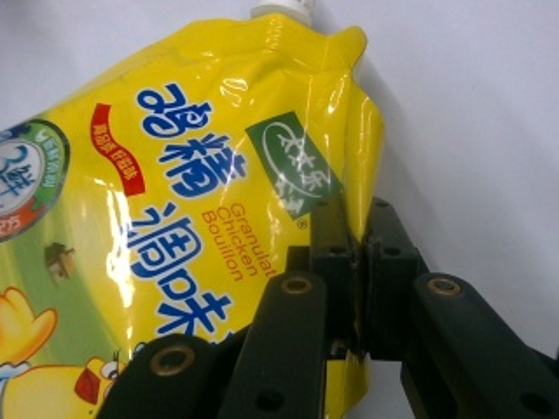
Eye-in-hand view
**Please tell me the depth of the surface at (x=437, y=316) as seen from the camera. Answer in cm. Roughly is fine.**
6

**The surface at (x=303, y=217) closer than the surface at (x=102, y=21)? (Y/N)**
Y

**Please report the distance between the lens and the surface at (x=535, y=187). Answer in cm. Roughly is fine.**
13

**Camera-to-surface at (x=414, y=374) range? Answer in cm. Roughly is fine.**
7

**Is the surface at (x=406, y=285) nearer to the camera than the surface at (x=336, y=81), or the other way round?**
surface at (x=406, y=285)

